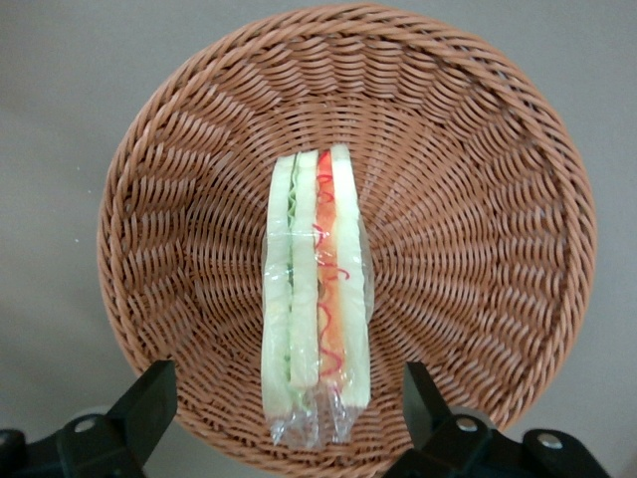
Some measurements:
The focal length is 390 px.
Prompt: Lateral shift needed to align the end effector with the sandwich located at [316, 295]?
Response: 10 mm right

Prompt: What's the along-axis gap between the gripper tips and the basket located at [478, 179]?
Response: 108 mm

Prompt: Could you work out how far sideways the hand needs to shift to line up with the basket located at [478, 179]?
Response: 118 mm right

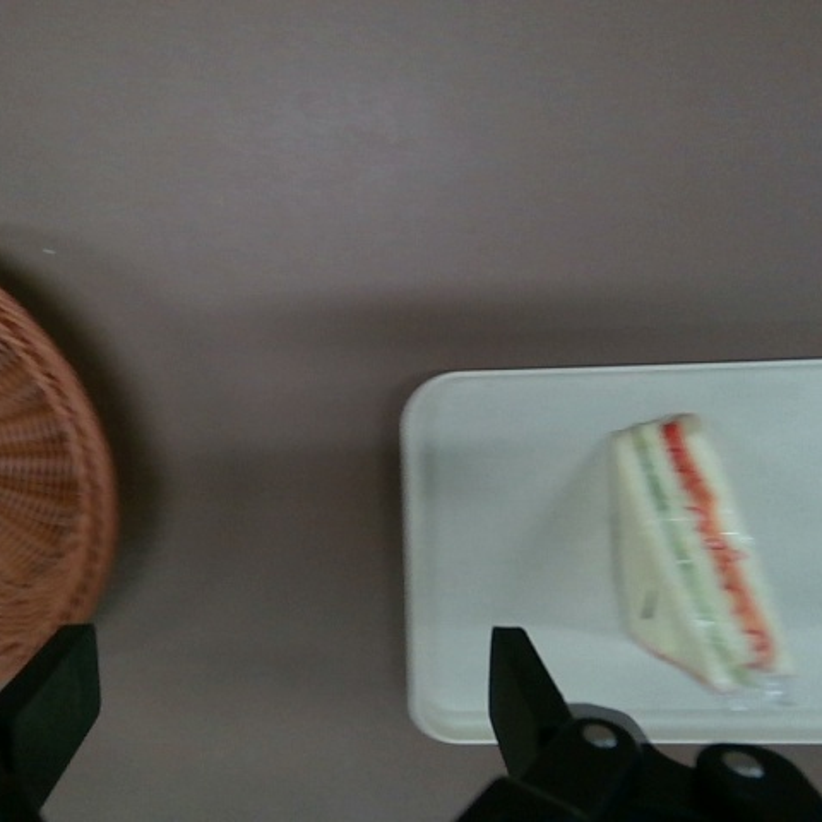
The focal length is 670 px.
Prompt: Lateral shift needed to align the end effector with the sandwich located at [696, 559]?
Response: 198 mm right

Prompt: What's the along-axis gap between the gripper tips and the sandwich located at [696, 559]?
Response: 181 mm

